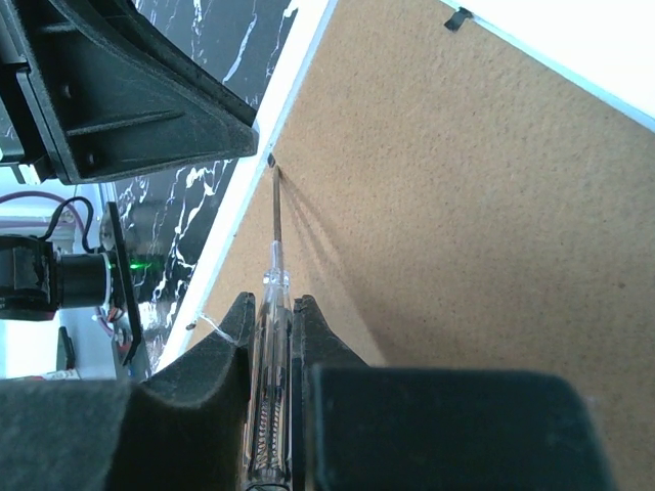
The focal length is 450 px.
Query: Depth order question: does the spot at pixel (643, 325) come after the spot at pixel (464, 373) going away from the camera? Yes or no?
Result: yes
Query: Which is nearer in depth, the spot at pixel (386, 153) or the spot at pixel (612, 279)?
Result: spot at pixel (612, 279)
Query: Where along the depth axis is the spot at pixel (116, 233), counting from the camera? Answer in cm. Leave out the unit.
Result: 51.2
Query: What distance separates the spot at pixel (550, 345) from the camera? Answer in cm. Leave out the unit.
Result: 10.8
Query: camera to the spot at pixel (330, 52) distance pls
Answer in cm. Leave out the unit.
Result: 17.2
Query: What is the true 3D distance from the spot at pixel (612, 279) to the spot at pixel (550, 345)? Answer in cm. Leave out the unit.
Result: 2.1
